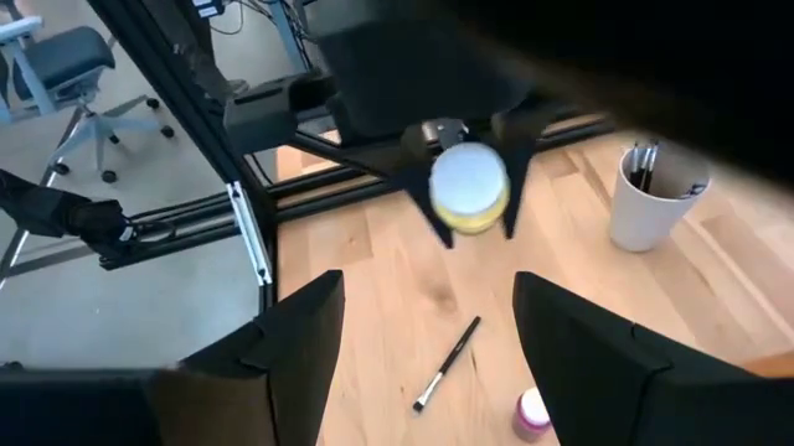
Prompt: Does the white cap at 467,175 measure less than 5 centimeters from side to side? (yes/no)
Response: Yes.

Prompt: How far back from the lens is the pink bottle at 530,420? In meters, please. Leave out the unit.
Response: 0.340

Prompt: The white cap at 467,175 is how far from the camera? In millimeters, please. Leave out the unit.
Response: 151

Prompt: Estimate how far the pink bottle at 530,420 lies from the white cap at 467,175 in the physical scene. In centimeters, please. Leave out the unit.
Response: 27.9

